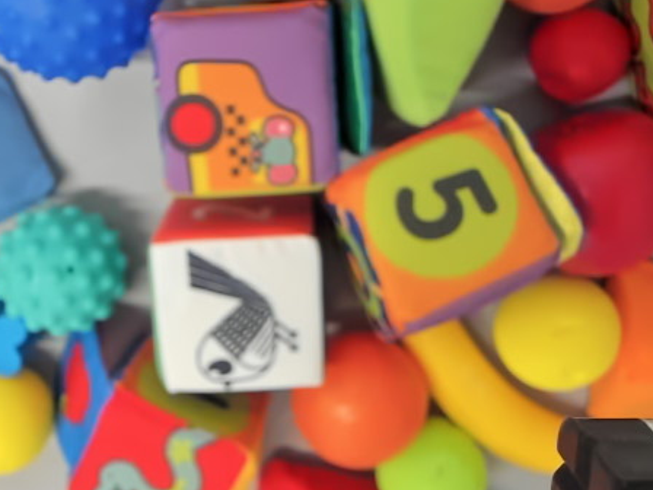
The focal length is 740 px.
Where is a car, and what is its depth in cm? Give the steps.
Location: (245, 95)
Edges: (167, 129), (306, 124)
Apparent size = √((306 - 167)² + (129 - 124)²) = 139 px
Real size ≈ 5.9 cm
Depth = focal length × real size / apparent size = 740 × 5.9 / 139 = 31.4 cm
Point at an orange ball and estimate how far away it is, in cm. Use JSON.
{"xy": [359, 400], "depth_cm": 36.2}
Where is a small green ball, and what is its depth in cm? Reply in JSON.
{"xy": [432, 474], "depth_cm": 38.8}
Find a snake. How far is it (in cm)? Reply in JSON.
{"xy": [180, 481], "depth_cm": 36.5}
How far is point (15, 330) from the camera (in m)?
0.387
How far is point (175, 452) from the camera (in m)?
0.361
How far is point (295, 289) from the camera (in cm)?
33.4
